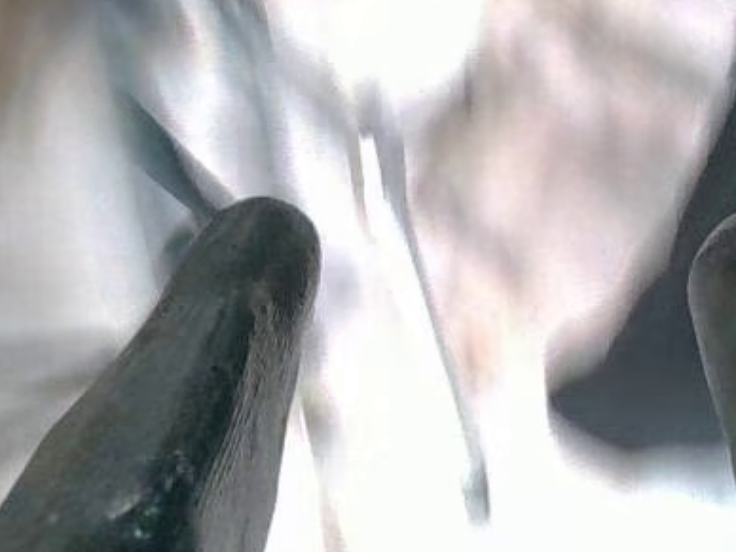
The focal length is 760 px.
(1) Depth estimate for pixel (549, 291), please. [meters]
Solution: 0.730 meters, roughly.
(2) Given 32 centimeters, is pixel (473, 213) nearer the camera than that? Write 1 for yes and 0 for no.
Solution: 0
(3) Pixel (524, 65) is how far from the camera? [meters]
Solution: 0.809 meters or so.
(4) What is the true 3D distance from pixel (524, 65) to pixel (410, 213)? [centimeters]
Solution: I'd say 21.0 centimeters.
